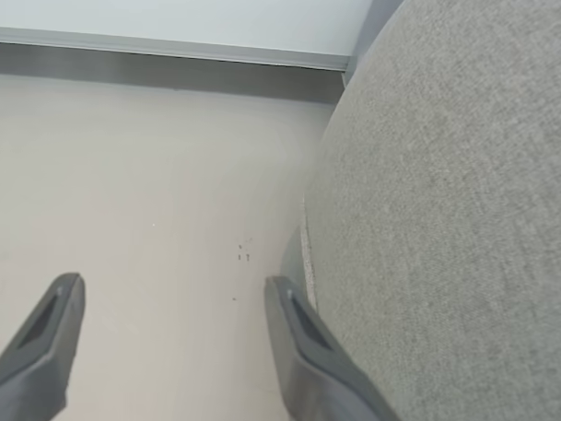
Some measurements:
Question: Compute the depth of point 266,91 in camera coordinates.
Answer: approximately 64.4 cm

Question: So how far away from us is point 515,249 in this picture?
Answer: approximately 16.4 cm

Question: Compute the depth of point 352,216 in camera coordinates.
Answer: approximately 26.7 cm

